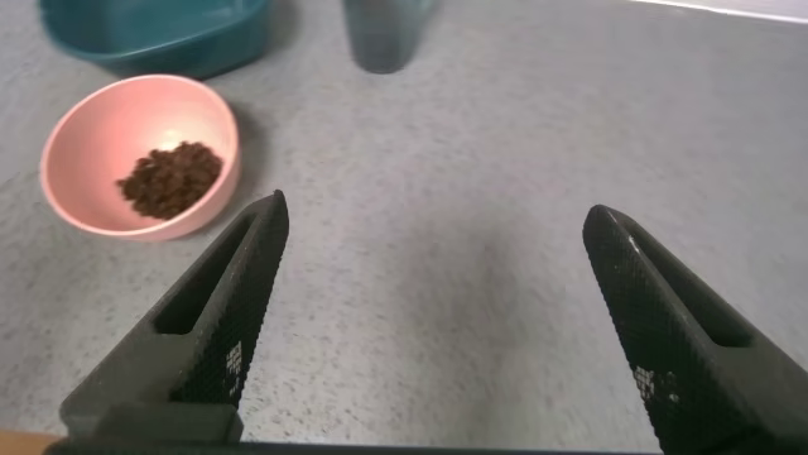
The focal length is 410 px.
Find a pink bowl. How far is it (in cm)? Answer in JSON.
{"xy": [155, 111], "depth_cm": 37.1}
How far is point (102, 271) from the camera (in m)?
0.357
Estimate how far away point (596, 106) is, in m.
0.448
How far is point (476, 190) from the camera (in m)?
0.402
